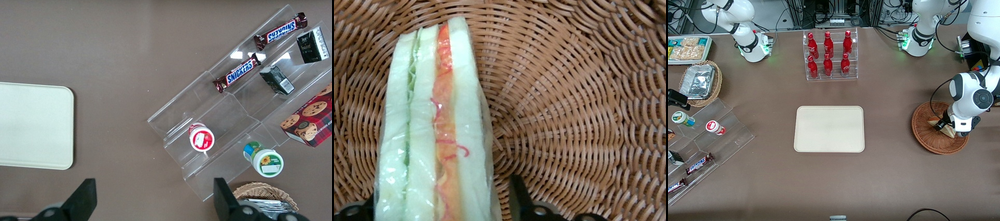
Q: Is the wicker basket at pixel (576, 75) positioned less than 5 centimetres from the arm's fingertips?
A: no
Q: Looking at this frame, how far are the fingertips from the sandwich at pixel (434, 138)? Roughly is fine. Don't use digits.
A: six centimetres
